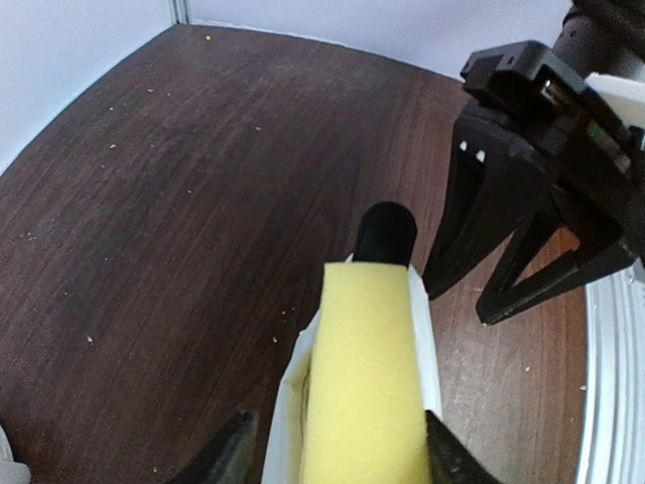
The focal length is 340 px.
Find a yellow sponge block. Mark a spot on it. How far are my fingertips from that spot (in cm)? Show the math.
Where the fingertips would meet: at (334, 428), depth ≈ 9.3 cm
Yellow sponge block: at (366, 417), depth ≈ 8.0 cm
Ahead = object depth − fingertip depth = 8.0 − 9.3 = -1.3 cm
Right of the fingertips ≈ 0.8 cm
Down from the fingertips ≈ -1.0 cm
Distance = √(ahead² + right² + down²) = √((-1.3)² + 0.8² + (-1.0)²) = 1.8 cm
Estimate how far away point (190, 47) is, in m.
0.446
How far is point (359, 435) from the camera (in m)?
0.076
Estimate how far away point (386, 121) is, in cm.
37.4
